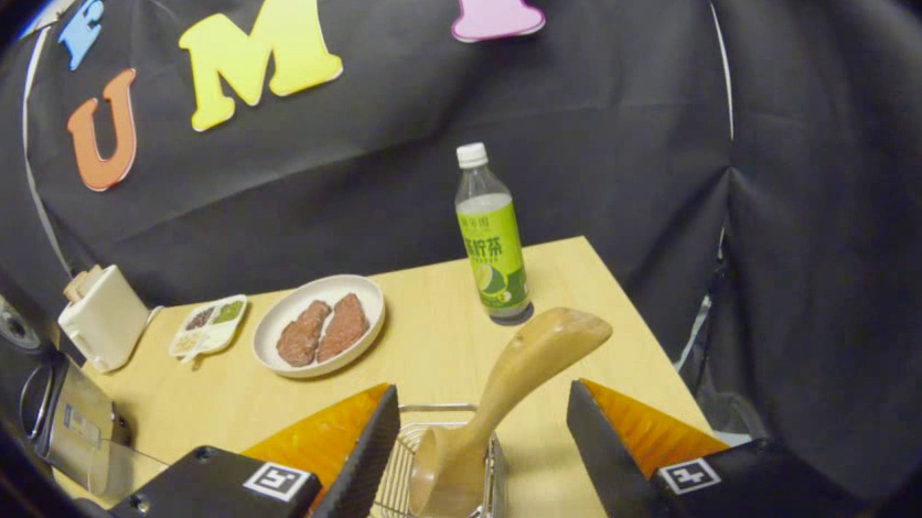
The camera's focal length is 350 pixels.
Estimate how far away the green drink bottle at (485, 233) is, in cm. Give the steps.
Physical size ≈ 5.8 cm
Opposite edges: (463, 238), (518, 228)
Apparent size = sqrt((518 - 463)^2 + (238 - 228)^2) = 56 px
Depth = focal length * physical size / apparent size = 350 * 5.8 / 56 = 36.2 cm
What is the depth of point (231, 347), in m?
0.436
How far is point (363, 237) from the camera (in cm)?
65.8
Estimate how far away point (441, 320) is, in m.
0.423
